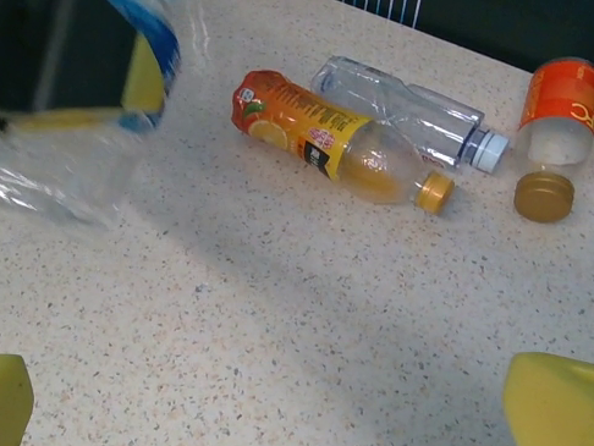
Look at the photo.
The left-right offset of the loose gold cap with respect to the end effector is 214 mm to the right.
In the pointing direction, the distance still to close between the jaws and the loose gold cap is 256 mm.
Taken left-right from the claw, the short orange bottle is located 243 mm to the right.
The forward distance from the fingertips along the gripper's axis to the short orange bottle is 312 mm.
